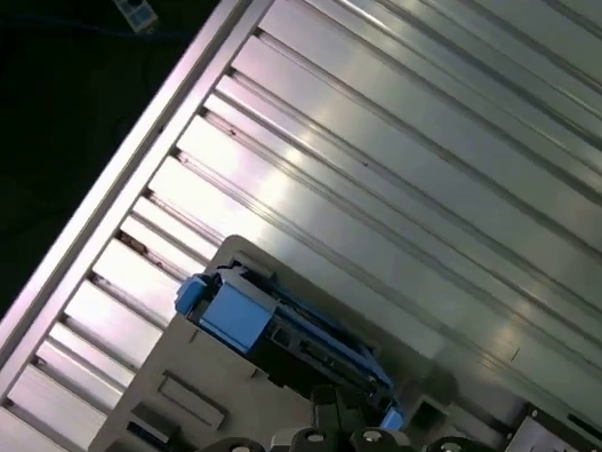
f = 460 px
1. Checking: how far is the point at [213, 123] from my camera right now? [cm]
37.5
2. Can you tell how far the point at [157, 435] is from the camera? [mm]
325
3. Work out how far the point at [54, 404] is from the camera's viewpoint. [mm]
357
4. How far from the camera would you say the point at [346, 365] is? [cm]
21.0
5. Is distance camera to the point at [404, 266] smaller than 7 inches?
No.
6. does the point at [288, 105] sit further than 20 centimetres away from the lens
Yes.
